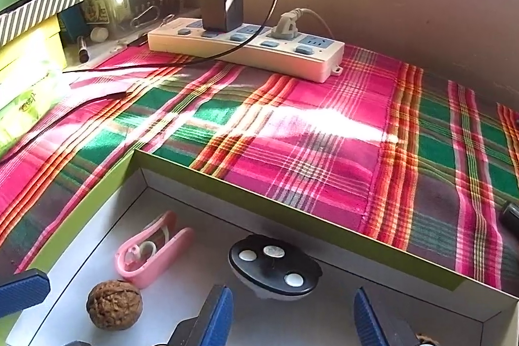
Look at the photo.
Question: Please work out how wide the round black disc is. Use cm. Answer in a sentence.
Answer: The real-world width of the round black disc is close to 4.5 centimeters.

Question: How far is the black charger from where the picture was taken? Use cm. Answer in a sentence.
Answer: The black charger has a depth from the camera of 29.0 centimeters.

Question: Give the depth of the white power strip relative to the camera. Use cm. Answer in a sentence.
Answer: The estimated depth of the white power strip from the camera is 29.3 centimeters.

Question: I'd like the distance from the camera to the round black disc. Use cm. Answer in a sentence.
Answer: In camera coordinates, the round black disc has a depth of 14.4 centimeters.

